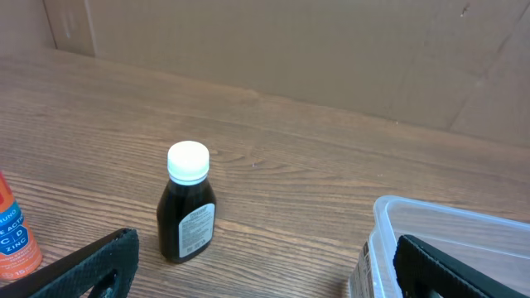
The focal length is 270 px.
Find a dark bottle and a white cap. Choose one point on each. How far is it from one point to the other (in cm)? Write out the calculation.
Dark bottle: at (186, 205), depth: about 20.4 cm
White cap: at (188, 154), depth: about 19.5 cm
Offset in the image plane: about 3.9 cm
Depth offset = 20.4 - 19.5 = 0.9 cm
Total distance = sqrt(offset in the image plane^2 + depth offset^2) = sqrt(3.9^2 + 0.9^2) = 4.0 cm
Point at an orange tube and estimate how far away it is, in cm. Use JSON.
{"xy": [21, 256], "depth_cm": 20.0}
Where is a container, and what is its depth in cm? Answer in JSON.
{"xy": [483, 239], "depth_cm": 21.9}
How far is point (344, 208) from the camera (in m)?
0.339
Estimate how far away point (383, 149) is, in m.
0.481
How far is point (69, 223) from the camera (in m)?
0.253
